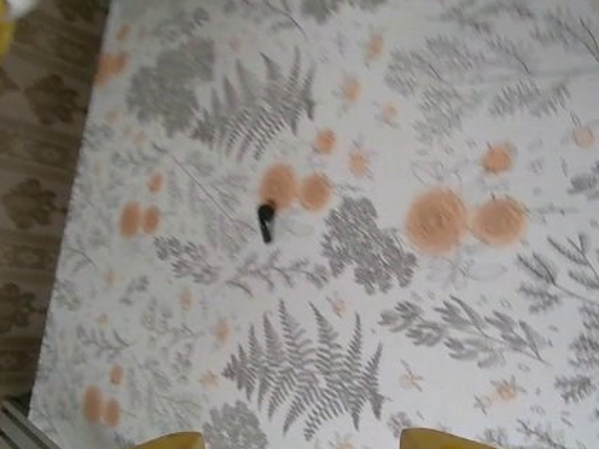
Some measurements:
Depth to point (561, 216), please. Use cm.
30.8 cm
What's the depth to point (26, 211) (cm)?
72.9 cm
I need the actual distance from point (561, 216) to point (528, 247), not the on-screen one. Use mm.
25 mm
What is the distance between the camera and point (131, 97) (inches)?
25.1 in
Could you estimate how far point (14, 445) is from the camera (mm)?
692 mm
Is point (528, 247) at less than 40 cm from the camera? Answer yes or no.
Yes
